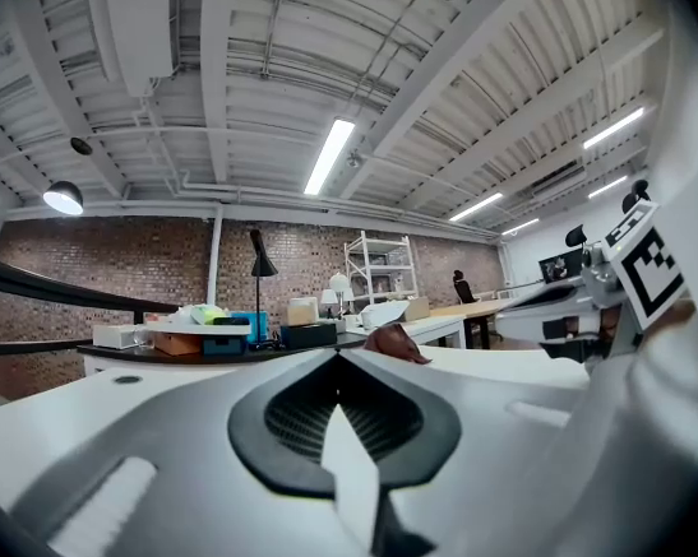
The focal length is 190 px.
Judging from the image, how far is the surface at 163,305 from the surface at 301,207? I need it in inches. 98.9 inches
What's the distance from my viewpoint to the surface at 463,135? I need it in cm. 211.3 centimetres
